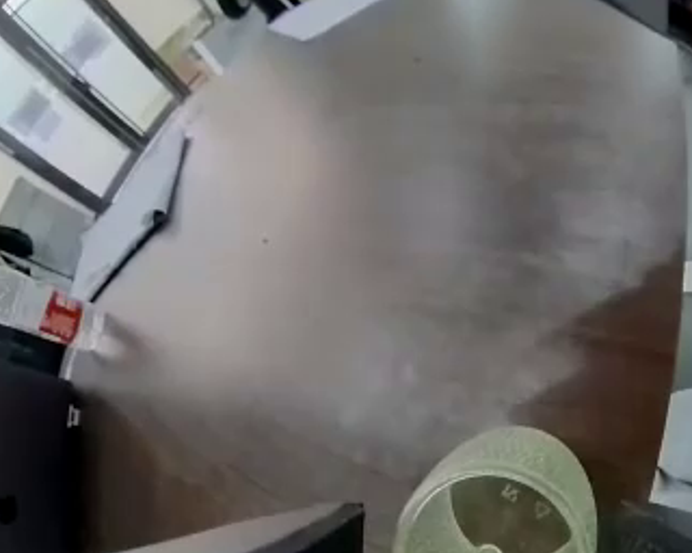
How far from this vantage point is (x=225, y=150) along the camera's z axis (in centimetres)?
46.7

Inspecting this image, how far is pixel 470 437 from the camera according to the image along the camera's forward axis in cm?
15.1

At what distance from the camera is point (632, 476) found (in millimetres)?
96

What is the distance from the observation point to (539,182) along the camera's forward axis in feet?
0.66

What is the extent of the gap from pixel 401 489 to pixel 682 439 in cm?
61.4

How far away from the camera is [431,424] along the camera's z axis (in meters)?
0.17

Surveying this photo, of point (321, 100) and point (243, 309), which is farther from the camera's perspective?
point (321, 100)

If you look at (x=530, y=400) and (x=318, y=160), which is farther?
(x=318, y=160)

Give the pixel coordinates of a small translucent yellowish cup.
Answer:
(494, 543)

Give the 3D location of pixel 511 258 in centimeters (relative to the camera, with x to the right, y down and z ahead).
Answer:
(9.9, -1.5, 18.6)

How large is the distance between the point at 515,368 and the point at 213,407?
0.24 m

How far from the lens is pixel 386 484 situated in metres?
0.17

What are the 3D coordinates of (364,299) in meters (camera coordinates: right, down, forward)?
(0.012, 0.015, 0.230)

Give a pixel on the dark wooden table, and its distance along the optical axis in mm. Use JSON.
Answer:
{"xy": [420, 210], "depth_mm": 240}

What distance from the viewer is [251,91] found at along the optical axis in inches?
21.18

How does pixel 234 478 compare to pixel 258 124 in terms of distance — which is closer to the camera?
pixel 234 478

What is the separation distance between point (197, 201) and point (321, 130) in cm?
18.1

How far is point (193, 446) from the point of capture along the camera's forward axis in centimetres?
26.5

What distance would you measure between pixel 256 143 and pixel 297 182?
13.3cm
